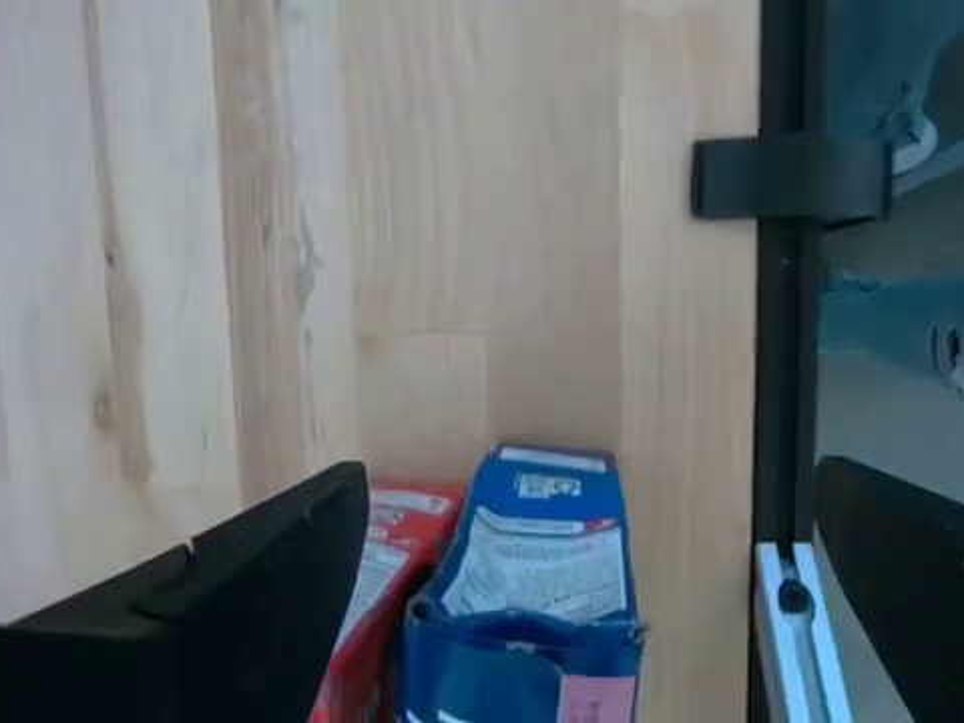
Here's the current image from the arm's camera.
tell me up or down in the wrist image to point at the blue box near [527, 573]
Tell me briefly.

Camera frame says down.

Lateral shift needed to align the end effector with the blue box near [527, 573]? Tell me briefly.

Roughly 1.0 cm left for the blue box near [527, 573].

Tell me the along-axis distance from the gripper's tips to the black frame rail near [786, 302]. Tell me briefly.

Approximately 11.1 cm.

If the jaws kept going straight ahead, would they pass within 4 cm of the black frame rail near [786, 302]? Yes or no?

No

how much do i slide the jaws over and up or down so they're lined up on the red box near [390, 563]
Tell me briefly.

Go 4.6 cm left and 4.9 cm down.

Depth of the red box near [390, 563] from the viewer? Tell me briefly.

16.8 cm or so.

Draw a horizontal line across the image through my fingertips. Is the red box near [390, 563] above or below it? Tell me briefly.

In the image, the red box near [390, 563] is below the fingertips.

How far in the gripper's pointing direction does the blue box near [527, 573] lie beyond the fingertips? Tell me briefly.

1.6 cm or so.

